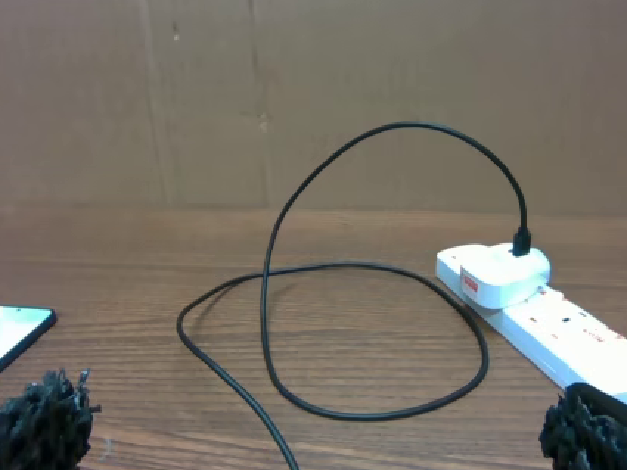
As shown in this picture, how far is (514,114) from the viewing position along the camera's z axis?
1.818 ft

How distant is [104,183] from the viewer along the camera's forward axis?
2.252 feet

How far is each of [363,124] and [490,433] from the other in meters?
0.393

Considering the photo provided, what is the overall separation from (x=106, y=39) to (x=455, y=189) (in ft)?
1.562

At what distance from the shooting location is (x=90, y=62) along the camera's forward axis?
61.5 cm

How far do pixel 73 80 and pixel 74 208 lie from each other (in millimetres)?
179

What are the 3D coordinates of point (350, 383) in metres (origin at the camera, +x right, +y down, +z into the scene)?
(0.028, 0.109, 0.351)

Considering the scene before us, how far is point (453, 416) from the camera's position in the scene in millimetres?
319

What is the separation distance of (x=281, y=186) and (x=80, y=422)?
1.833 ft

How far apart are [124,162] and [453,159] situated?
1.449ft

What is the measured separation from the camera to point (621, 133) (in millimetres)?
542

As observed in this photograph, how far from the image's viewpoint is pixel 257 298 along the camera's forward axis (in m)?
0.460

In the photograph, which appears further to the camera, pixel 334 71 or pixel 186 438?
pixel 334 71

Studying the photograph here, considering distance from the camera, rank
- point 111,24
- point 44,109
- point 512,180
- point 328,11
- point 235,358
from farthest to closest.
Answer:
point 44,109, point 111,24, point 328,11, point 235,358, point 512,180

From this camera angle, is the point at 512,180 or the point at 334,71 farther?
the point at 334,71

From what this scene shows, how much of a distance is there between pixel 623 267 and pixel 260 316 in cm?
36.6

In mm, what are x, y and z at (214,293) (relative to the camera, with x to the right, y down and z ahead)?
(-95, 57, 469)

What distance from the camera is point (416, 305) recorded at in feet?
1.425

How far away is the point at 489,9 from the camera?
51.3 centimetres

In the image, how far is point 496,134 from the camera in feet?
1.861

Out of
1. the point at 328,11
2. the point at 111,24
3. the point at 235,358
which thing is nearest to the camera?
the point at 235,358

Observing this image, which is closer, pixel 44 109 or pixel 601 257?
pixel 601 257

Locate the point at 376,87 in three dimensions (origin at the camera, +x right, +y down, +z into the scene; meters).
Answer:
(0.077, -0.177, 0.569)
